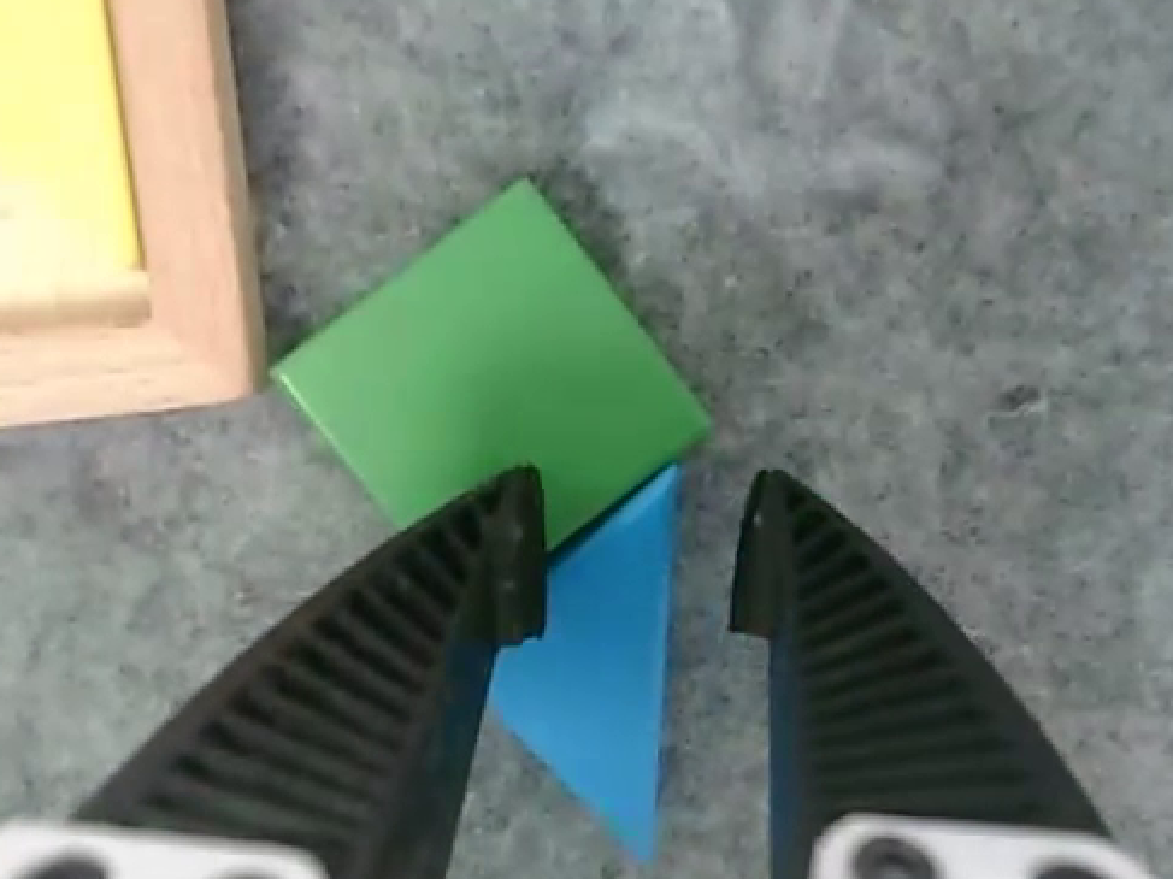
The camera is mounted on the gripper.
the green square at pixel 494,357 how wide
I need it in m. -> 0.035 m wide.
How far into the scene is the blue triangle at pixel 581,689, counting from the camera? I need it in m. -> Close to 0.126 m.
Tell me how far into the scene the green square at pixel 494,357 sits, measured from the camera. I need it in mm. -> 120 mm.
